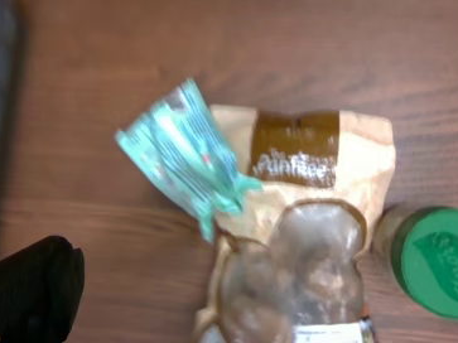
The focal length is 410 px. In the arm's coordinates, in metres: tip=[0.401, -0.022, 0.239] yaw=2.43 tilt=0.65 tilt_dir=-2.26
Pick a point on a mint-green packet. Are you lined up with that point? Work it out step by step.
Mint-green packet: pixel (174, 143)
Going straight down, the gripper lands at: (273, 216)
Error right in the image ≈ -0.076 m
Error up in the image ≈ 0.055 m
Image right, in the arm's axes = (cos(yaw), sin(yaw)) = (cos(2.43), sin(2.43)) = (-0.757, 0.653)
Image up, in the arm's axes = (-sin(yaw), cos(yaw)) = (-0.653, -0.757)
Move = error right × image right + error up × image up = -0.076 × (-0.757, 0.653) + 0.055 × (-0.653, -0.757) = (0.022, -0.091) m
Target = tip + move = (0.401, -0.022) + (0.022, -0.091) = (0.423, -0.113) m
Distance to move = √(0.022² + (-0.091)²) = 0.094 m
Lined up (within 0.02 m)? 0.094 ≥ 0.02, so no
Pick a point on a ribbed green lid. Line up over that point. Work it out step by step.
Ribbed green lid: pixel (443, 242)
Going straight down, the gripper lands at: (273, 216)
Error right in the image ≈ 0.105 m
Error up in the image ≈ -0.012 m
Image right, in the arm's axes = (cos(yaw), sin(yaw)) = (cos(2.43), sin(2.43)) = (-0.757, 0.653)
Image up, in the arm's axes = (-sin(yaw), cos(yaw)) = (-0.653, -0.757)
Move = error right × image right + error up × image up = 0.105 × (-0.757, 0.653) + (-0.012) × (-0.653, -0.757) = (-0.072, 0.078) m
Target = tip + move = (0.401, -0.022) + (-0.072, 0.078) = (0.329, 0.056) m
Distance to move = √((-0.072)² + 0.078²) = 0.106 m
Lined up before moving (within 0.02 m)? 0.106 ≥ 0.02, so no
